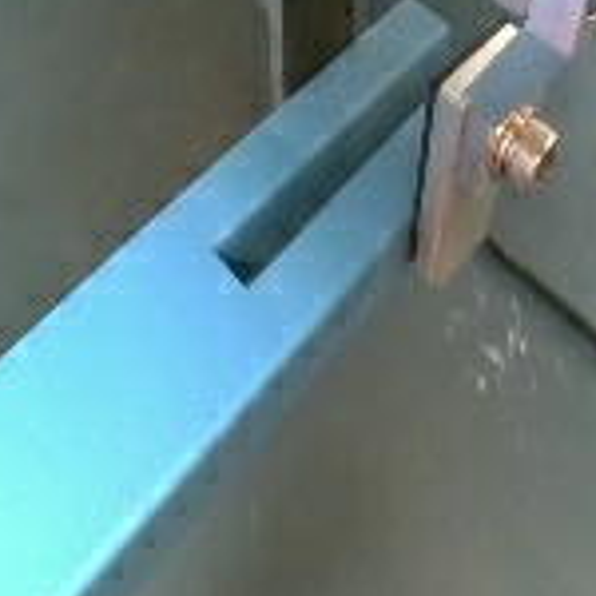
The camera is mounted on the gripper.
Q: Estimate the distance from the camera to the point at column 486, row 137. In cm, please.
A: 10.3
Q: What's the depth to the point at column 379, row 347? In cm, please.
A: 32.9
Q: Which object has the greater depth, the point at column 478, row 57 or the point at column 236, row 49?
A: point at column 236, row 49
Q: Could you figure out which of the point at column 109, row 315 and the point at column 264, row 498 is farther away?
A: point at column 264, row 498
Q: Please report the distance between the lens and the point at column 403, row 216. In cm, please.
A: 12.6
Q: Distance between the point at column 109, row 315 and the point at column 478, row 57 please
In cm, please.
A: 7.5
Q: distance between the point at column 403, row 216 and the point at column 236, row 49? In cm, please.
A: 23.6
